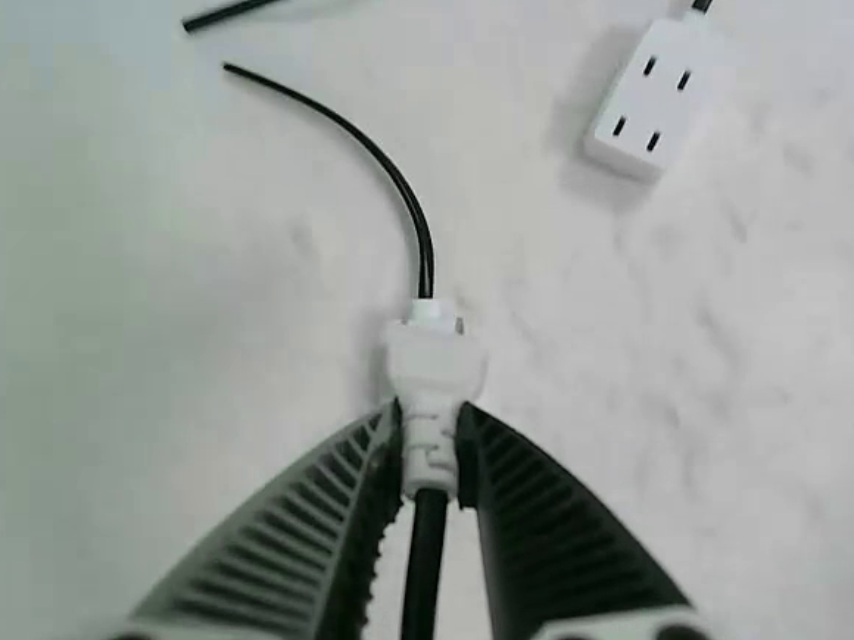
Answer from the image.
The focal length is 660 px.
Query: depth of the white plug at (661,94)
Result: 22.8 cm.
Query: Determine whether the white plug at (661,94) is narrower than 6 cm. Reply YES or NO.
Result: YES
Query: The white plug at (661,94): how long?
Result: close to 5.9 cm
